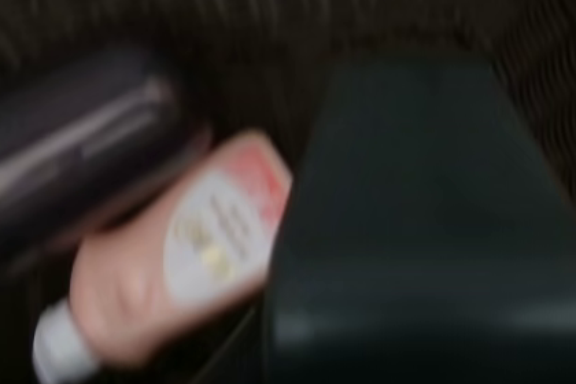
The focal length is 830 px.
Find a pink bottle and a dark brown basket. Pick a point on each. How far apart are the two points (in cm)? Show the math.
Pink bottle: pixel (170, 261), depth ≈ 31.5 cm
Dark brown basket: pixel (567, 61), depth ≈ 31.8 cm
Difference across the image ≈ 16.8 cm
Depth difference = 31.8 - 31.5 = 0.3 cm
Total distance = sqrt(difference across the image^2 + depth difference^2) = sqrt(16.8^2 + 0.3^2) = 16.8 cm
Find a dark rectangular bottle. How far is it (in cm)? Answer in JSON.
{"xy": [59, 151], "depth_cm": 29.9}
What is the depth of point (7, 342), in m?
0.320
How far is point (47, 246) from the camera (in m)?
0.312
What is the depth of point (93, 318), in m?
0.310
